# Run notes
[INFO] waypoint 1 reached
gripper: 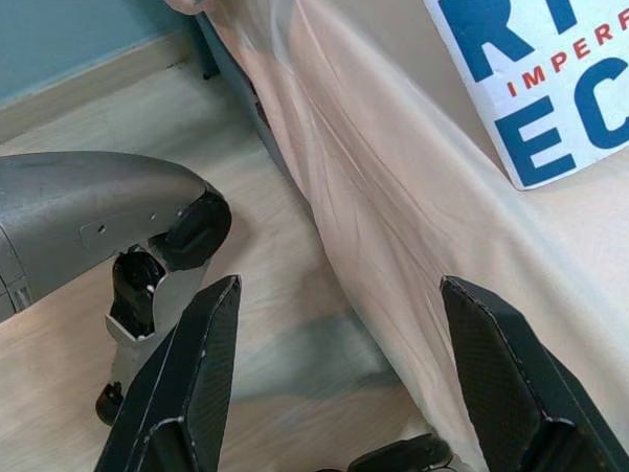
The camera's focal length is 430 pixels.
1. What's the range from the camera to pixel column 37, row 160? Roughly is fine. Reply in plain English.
The distance between the lens and pixel column 37, row 160 is 10 inches.
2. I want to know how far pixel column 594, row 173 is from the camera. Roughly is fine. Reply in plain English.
The estimated depth of pixel column 594, row 173 from the camera is 7 inches.
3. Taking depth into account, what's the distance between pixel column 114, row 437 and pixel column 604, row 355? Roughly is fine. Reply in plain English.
A string stretched from pixel column 114, row 437 to pixel column 604, row 355 would measure 7 inches.
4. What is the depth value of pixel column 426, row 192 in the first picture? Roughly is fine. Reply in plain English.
Pixel column 426, row 192 in the first picture sits 9 inches from the camera.
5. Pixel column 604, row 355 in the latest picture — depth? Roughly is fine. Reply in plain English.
The estimated depth of pixel column 604, row 355 in the latest picture from the camera is 7 inches.
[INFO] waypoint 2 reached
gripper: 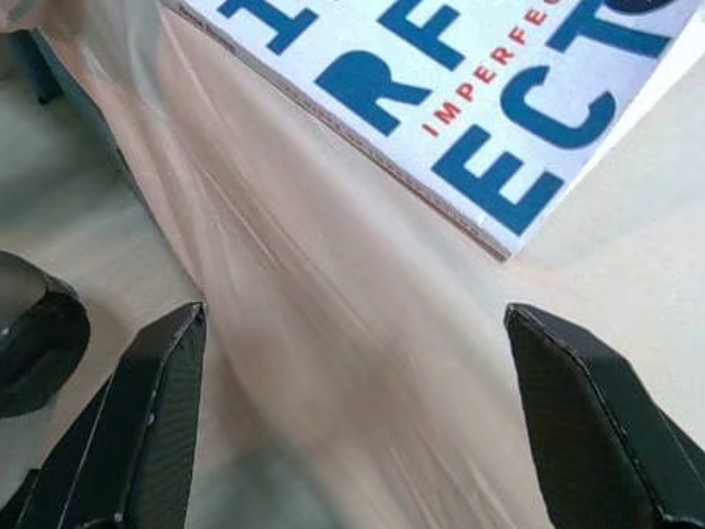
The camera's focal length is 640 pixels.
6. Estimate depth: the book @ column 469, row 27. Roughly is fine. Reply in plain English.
The range from the camera to the book @ column 469, row 27 is 10 inches.
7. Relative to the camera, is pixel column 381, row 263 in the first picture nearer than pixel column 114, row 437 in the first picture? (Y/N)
N
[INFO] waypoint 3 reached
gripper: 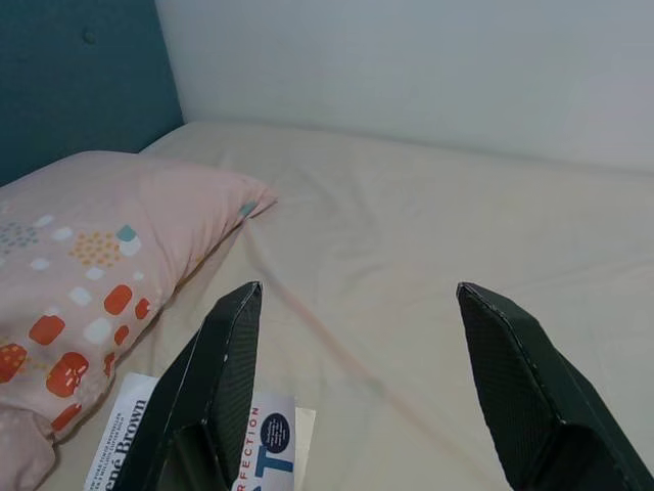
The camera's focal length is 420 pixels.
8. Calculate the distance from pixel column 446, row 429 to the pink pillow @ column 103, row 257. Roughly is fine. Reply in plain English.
The actual distance between pixel column 446, row 429 and the pink pillow @ column 103, row 257 is close to 17 inches.
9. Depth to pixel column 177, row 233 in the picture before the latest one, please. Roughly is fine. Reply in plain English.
Seen from the camera, pixel column 177, row 233 in the picture before the latest one lies at a depth of 15 inches.
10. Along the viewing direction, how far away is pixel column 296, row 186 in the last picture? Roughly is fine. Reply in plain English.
Seen from the camera, pixel column 296, row 186 in the last picture lies at a depth of 32 inches.
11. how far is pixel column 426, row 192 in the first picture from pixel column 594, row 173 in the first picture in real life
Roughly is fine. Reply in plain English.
Pixel column 426, row 192 in the first picture lies at a distance from pixel column 594, row 173 in the first picture of about 3 inches.
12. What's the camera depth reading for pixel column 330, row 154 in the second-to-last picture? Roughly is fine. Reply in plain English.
The camera is separated from pixel column 330, row 154 in the second-to-last picture by 10 inches.
